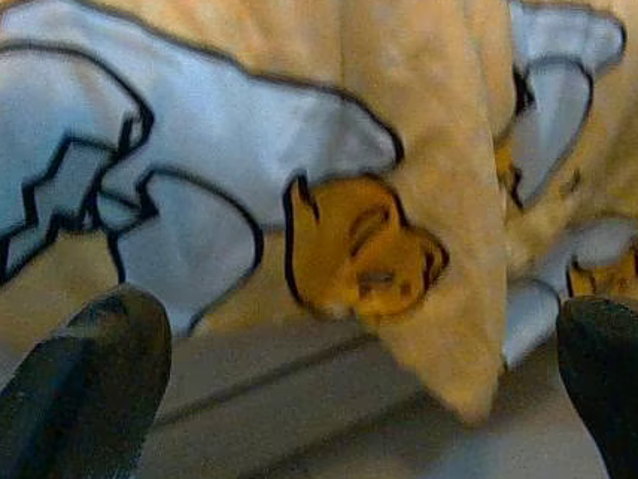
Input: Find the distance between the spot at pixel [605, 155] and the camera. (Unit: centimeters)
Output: Somewhere near 50.4cm.
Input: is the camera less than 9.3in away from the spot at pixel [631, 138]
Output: no
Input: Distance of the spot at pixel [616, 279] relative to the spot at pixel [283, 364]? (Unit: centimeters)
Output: Estimated: 39.0cm.
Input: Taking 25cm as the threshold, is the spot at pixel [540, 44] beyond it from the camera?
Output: yes
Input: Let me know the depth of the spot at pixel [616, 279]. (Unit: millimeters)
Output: Close to 664mm.
